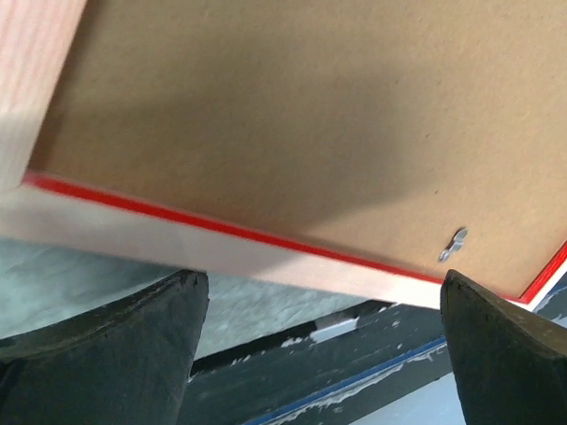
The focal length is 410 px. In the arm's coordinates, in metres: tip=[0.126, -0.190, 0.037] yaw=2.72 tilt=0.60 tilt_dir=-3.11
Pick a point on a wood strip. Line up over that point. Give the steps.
Wood strip: at (18, 32)
Where the gripper would land: (301, 246)
Offset right in the image: about -0.063 m
Offset up in the image: about 0.086 m
Image right, in the arm's axes = (cos(yaw), sin(yaw)) = (cos(2.72), sin(2.72)) = (-0.912, 0.409)
Image up, in the arm's axes = (-sin(yaw), cos(yaw)) = (-0.409, -0.912)
Move = offset right * image right + offset up * image up = -0.063 * (-0.912, 0.409) + 0.086 * (-0.409, -0.912) = (0.022, -0.104) m
Target = tip + move = (0.126, -0.190) + (0.022, -0.104) = (0.148, -0.294) m
Length of the move = sqrt(0.022^2 + (-0.104)^2) = 0.106 m
Lined up before the move (within 0.02 m)? 0.106 >= 0.02, so no
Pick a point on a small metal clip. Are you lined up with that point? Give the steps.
Small metal clip: at (456, 245)
Where the gripper would land: (301, 246)
Offset right in the image: about 0.092 m
Offset up in the image: about -0.037 m
Image right, in the arm's axes = (cos(yaw), sin(yaw)) = (cos(2.72), sin(2.72)) = (-0.912, 0.409)
Image up, in the arm's axes = (-sin(yaw), cos(yaw)) = (-0.409, -0.912)
Move = offset right * image right + offset up * image up = 0.092 * (-0.912, 0.409) + (-0.037) * (-0.409, -0.912) = (-0.069, 0.071) m
Target = tip + move = (0.126, -0.190) + (-0.069, 0.071) = (0.057, -0.119) m
Length of the move = sqrt((-0.069)^2 + 0.071^2) = 0.099 m
Lined up (within 0.02 m)? 0.099 >= 0.02, so no
